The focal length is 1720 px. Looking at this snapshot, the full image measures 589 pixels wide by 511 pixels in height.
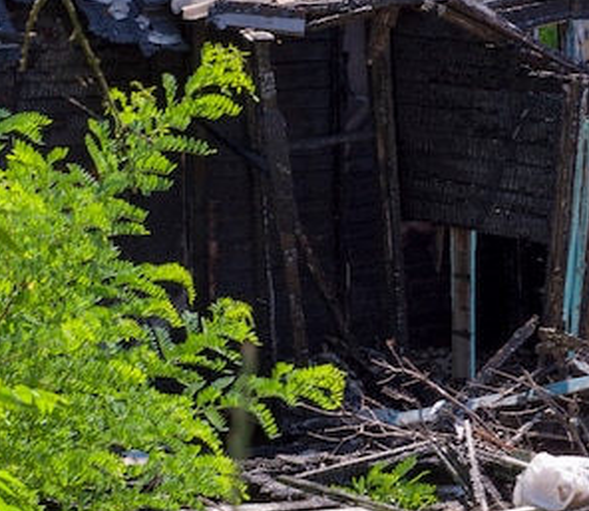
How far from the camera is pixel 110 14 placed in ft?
31.2

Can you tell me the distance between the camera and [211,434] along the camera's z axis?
6276mm

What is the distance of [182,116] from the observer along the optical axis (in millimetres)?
6271

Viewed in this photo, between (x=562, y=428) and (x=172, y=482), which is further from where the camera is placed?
(x=562, y=428)

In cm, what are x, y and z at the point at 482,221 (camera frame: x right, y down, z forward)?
(117, -21, 1073)

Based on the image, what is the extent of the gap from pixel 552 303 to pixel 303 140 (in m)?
1.80

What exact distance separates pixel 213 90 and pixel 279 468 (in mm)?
2200

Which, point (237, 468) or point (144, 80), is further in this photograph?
point (144, 80)

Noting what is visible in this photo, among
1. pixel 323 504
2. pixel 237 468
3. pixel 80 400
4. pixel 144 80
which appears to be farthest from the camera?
pixel 144 80

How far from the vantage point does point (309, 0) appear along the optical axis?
9.31 metres

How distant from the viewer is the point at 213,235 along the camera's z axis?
10.4 meters

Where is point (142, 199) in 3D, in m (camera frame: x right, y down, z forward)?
(-0.89, -0.33, 10.03)

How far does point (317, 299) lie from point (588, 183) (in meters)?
1.84

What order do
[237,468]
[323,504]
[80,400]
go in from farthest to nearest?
1. [323,504]
2. [80,400]
3. [237,468]

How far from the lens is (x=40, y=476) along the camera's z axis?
5.82 metres

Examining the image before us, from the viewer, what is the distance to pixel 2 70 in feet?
30.9

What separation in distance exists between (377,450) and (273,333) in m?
1.35

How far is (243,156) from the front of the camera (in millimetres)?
10106

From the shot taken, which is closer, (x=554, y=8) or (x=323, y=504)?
(x=323, y=504)

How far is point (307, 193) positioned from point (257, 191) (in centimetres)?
44

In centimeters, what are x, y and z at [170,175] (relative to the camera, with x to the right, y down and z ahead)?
(-73, -47, 1014)

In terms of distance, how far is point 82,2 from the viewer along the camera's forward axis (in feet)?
31.4

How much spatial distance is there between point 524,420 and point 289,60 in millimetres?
2637
